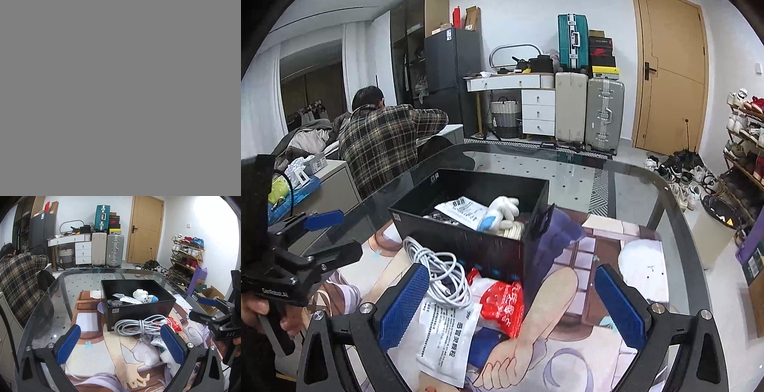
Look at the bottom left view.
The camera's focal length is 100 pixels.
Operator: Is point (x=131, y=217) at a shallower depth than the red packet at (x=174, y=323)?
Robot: No
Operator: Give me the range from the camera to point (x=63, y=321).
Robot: Approx. 21.0 cm
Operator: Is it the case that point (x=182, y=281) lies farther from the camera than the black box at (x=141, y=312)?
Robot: Yes
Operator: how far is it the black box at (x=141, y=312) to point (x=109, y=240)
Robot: Approx. 182.8 cm
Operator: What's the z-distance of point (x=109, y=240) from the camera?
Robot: Approx. 163.6 cm
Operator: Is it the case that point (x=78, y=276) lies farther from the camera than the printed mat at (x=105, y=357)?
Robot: Yes
